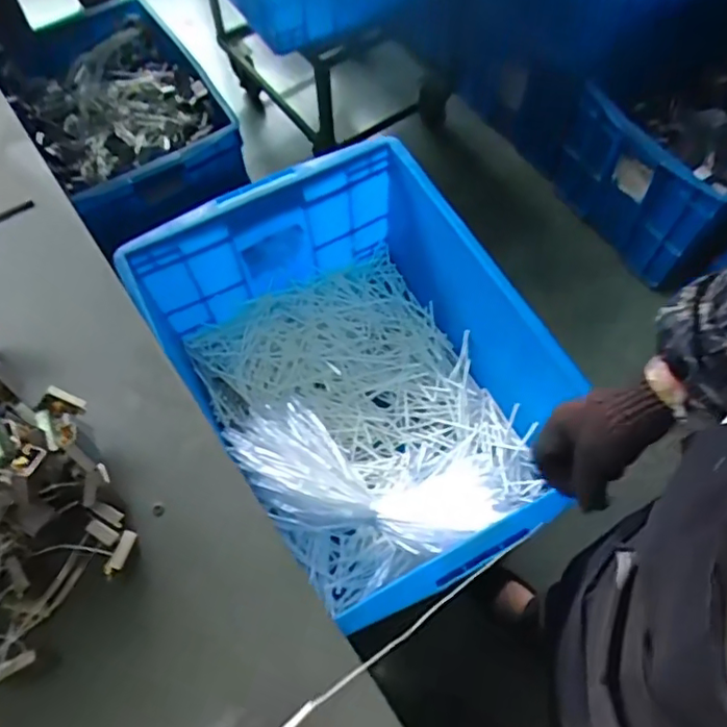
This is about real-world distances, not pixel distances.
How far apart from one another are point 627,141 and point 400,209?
58.6cm

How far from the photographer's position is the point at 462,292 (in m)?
0.804

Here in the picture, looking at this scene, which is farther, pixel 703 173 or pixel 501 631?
pixel 703 173

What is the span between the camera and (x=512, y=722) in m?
0.902

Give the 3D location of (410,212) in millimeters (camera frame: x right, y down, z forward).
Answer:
(65, -206, 841)

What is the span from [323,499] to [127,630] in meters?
0.293

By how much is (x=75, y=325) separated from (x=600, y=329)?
3.471 ft

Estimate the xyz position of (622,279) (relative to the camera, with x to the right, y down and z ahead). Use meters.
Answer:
(0.564, -0.183, 1.340)

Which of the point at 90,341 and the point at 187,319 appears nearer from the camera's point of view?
the point at 90,341

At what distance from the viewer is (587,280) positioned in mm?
1362

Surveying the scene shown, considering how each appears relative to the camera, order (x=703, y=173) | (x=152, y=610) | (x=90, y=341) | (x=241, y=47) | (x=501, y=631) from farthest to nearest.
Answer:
1. (x=241, y=47)
2. (x=703, y=173)
3. (x=501, y=631)
4. (x=90, y=341)
5. (x=152, y=610)

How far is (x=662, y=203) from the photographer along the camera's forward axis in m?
1.117

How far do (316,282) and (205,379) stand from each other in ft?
0.711

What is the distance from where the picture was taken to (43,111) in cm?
136.8

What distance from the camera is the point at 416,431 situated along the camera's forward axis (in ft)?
2.866

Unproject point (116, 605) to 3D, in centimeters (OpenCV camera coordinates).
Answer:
(-20.4, 20.0, 50.7)

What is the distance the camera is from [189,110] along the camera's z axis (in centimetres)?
132.4

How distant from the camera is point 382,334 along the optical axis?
914mm

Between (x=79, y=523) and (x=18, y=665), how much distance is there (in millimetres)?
107

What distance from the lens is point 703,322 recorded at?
450mm

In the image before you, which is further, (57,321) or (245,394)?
(245,394)

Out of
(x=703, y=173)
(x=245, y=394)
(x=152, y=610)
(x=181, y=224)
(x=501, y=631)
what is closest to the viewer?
(x=152, y=610)

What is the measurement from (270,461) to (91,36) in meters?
1.426
